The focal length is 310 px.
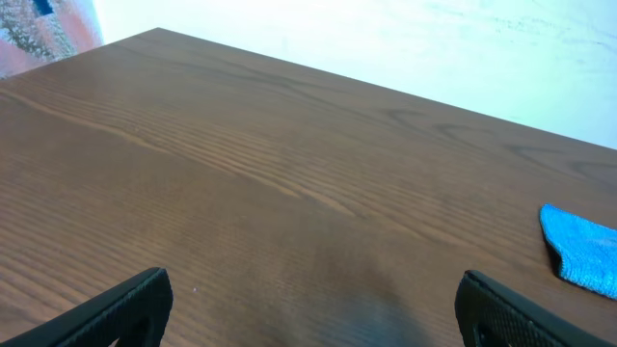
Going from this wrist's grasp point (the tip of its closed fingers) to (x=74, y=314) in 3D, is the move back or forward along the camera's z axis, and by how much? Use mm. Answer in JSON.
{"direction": "back", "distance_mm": 31}

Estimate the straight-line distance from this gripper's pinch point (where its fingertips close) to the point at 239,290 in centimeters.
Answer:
17.4

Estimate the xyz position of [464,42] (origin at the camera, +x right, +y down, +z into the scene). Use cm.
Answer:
(26.5, -22.8, 54.0)

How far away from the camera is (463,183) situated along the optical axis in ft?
1.31

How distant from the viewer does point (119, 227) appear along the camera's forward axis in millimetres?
276

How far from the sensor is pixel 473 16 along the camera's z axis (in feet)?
1.69

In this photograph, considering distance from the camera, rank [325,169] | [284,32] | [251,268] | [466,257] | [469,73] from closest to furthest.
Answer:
[251,268], [466,257], [325,169], [469,73], [284,32]

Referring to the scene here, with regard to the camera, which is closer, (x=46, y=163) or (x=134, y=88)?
(x=46, y=163)

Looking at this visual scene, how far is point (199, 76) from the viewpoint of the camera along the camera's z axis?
1.716 feet

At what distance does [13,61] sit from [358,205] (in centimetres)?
68.7

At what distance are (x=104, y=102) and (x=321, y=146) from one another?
11.91 inches

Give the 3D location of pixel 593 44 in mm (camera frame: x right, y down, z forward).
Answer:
(445, -204, 490)

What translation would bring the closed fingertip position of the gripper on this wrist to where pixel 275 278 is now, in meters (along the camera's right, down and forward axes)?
(-0.029, 0.053, 0.166)

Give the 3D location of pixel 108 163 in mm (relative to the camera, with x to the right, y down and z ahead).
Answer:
(-219, -11, 336)

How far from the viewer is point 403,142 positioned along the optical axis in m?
0.46

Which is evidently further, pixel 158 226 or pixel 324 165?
pixel 324 165

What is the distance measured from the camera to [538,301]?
279mm

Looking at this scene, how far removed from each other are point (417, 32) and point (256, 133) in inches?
13.91

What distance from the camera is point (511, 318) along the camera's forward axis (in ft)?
0.23

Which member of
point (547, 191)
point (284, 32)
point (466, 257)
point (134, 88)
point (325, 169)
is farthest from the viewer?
point (284, 32)

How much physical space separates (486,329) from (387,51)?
580 mm

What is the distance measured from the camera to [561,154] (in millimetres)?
495

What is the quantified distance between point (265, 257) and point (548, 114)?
0.58 metres

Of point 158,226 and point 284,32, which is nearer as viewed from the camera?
point 158,226

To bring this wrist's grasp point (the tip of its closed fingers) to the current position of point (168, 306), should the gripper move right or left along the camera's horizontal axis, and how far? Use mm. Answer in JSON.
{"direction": "left", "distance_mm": 43}

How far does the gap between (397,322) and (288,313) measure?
0.09 meters

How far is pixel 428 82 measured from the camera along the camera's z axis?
1.945 ft
